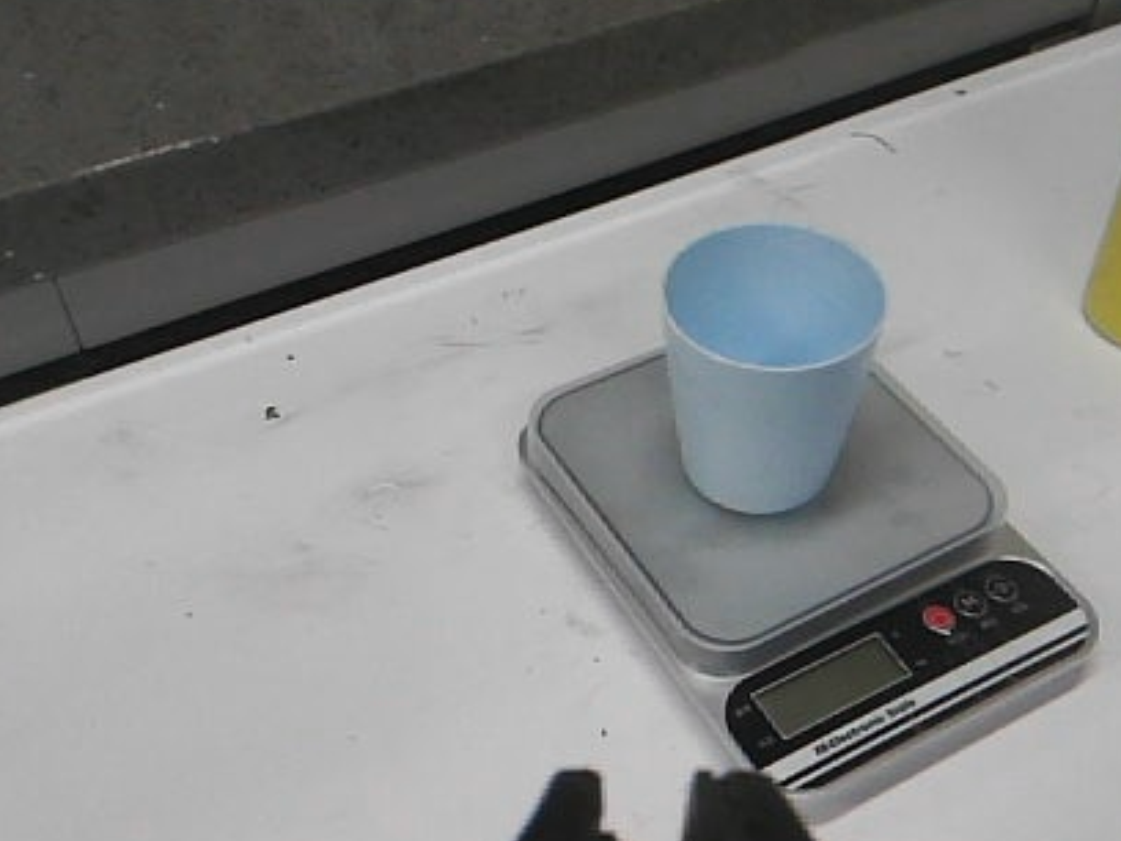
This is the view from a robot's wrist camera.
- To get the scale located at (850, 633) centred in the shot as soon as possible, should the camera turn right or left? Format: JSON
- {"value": "right"}
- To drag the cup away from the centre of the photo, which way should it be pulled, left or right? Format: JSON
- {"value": "right"}
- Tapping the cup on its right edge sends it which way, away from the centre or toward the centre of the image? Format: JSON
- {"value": "toward the centre"}
